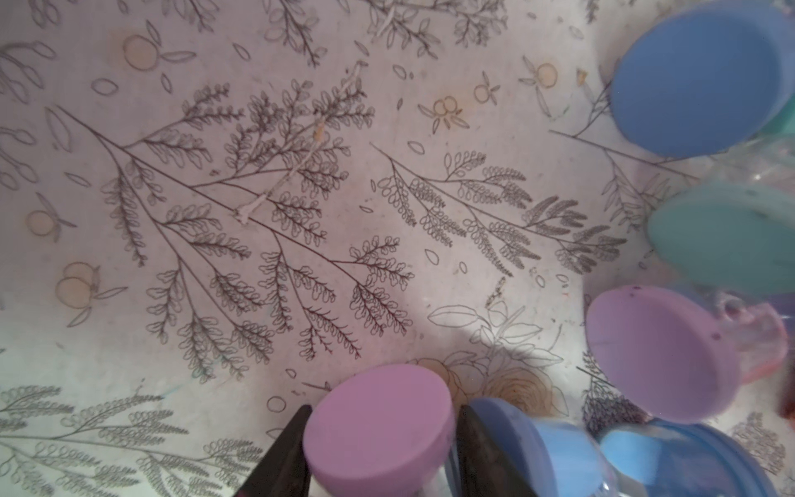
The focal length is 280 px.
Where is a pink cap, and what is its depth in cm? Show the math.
Pixel: (666, 356)
Edges: (629, 399), (695, 303)
Size in pixels = √((695 − 629)² + (399 − 303)²) = 116 px
Physical size ≈ 4.0 cm
Depth = focal length × physical size ÷ size in pixels = 280 × 4.0 ÷ 116 = 9.7 cm
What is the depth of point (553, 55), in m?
0.101
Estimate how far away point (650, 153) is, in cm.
11.4
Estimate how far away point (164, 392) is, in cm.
9.0
